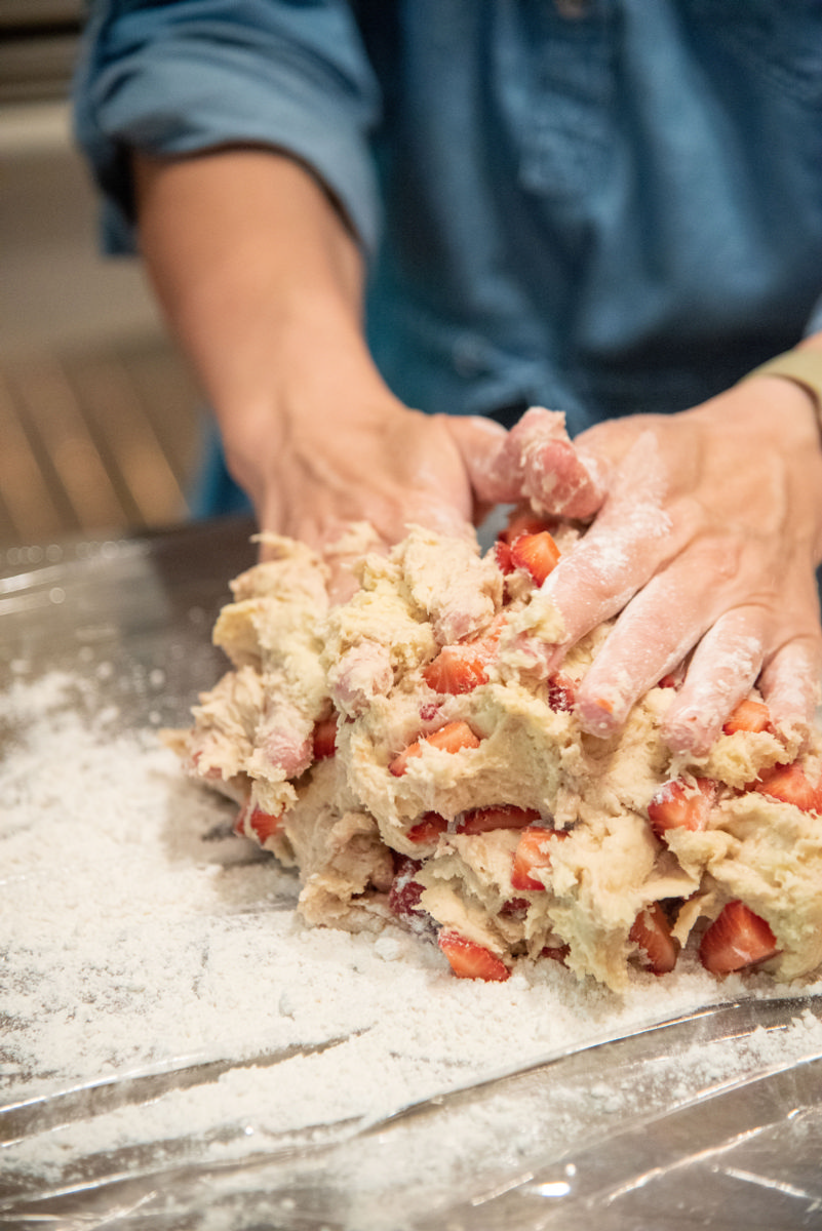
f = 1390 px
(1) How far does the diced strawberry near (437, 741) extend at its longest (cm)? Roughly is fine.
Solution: 3cm
